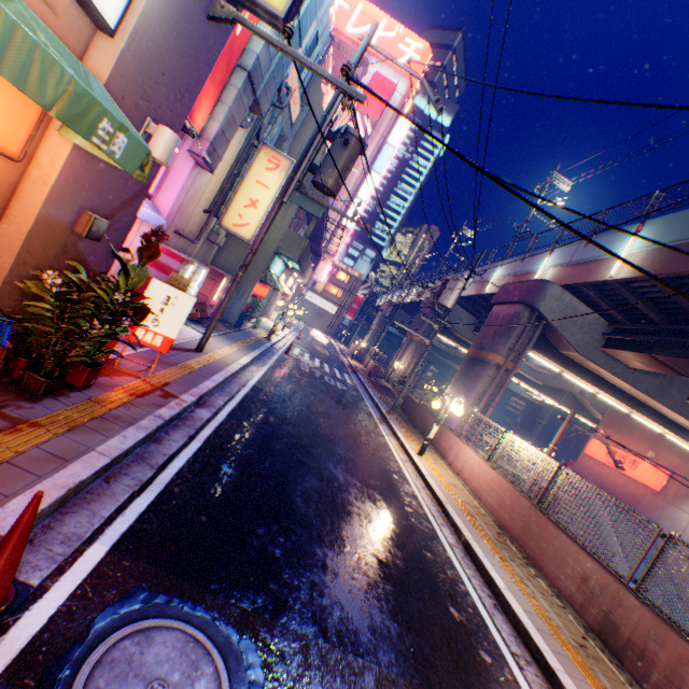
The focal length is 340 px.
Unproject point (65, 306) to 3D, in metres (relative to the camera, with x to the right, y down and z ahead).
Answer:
(-3.60, -0.49, 4.43)

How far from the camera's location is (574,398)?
110 ft

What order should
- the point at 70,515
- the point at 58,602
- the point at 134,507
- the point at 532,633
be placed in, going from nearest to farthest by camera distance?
the point at 58,602, the point at 70,515, the point at 134,507, the point at 532,633

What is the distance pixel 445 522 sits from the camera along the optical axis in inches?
312

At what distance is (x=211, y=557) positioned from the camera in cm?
362

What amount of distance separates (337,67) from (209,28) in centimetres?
3988

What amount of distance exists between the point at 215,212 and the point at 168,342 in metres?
7.75

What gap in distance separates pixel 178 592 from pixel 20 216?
414cm

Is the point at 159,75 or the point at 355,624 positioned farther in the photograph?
the point at 159,75

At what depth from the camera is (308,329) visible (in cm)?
4894

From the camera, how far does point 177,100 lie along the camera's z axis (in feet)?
15.6

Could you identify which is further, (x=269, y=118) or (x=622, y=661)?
(x=269, y=118)

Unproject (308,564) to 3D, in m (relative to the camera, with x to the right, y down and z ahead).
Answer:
(-0.45, 2.74, 4.29)

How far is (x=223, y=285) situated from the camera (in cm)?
1502

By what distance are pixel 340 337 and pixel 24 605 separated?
63380mm

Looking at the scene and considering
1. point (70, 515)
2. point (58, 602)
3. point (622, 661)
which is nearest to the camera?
point (58, 602)

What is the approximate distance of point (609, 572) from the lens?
6516 mm

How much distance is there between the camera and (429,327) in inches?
1213

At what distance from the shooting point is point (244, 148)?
11.5 metres

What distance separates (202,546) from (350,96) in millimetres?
5868

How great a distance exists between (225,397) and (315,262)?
27.5 metres

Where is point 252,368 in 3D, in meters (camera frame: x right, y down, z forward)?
(-3.15, 0.83, 11.80)

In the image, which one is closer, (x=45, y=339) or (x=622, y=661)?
(x=45, y=339)
